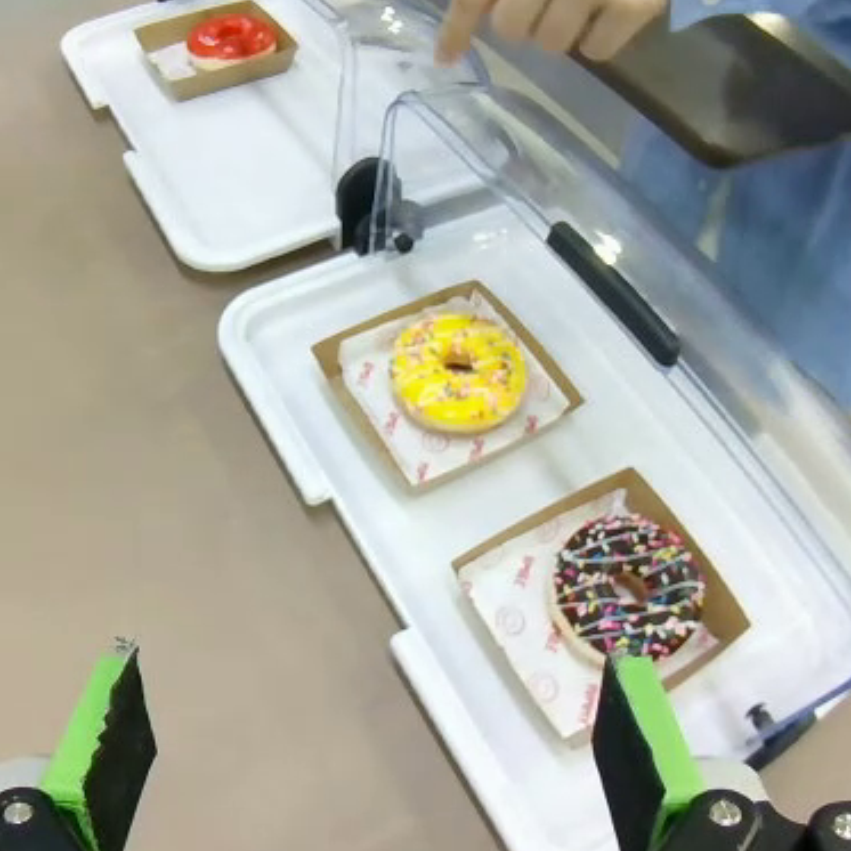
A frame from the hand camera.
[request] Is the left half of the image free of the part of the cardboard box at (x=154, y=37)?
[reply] no
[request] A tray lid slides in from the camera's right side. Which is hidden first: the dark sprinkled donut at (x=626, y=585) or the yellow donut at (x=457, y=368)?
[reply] the dark sprinkled donut
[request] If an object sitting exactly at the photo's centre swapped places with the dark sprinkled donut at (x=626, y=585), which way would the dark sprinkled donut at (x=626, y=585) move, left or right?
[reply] left
